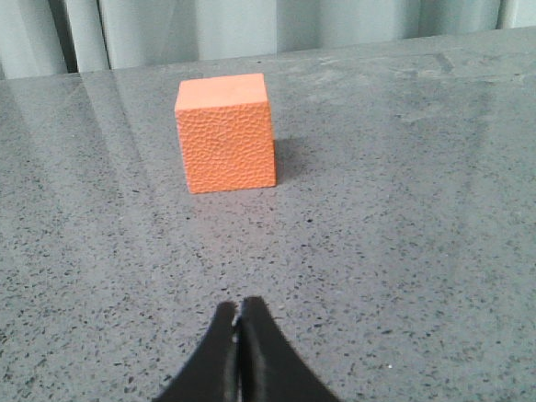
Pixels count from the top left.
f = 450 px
- From the fingertips, how would one move along the gripper's axes to arrive at the orange cube located at column 222, row 112? Tell me briefly.
- Go 12 mm left, 31 mm up and 180 mm forward.
